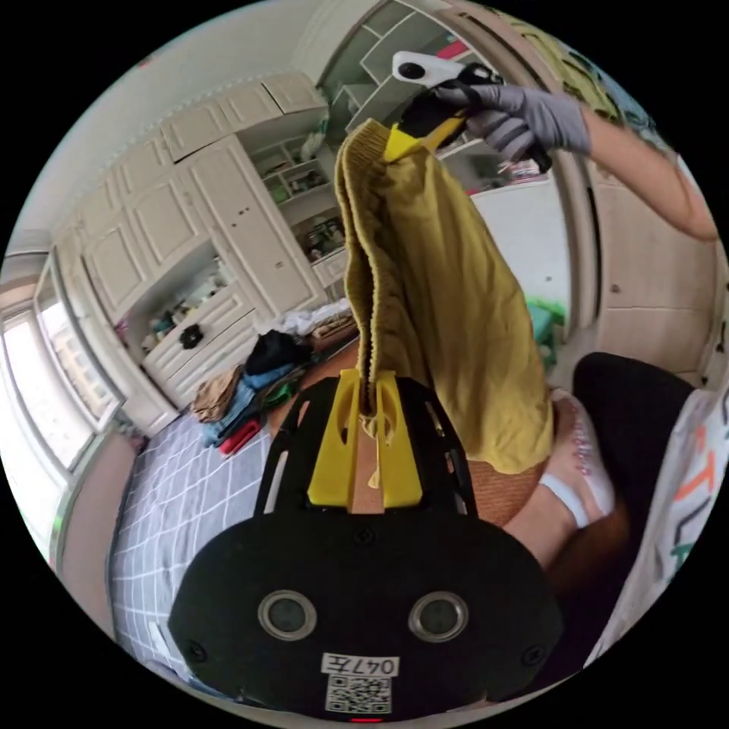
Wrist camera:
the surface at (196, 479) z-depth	1.14 m.
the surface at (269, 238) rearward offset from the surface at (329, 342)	0.36 m.
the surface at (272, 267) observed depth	2.03 m.
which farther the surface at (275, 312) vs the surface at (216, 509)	The surface at (275, 312).
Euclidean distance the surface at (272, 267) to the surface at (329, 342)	1.29 m.
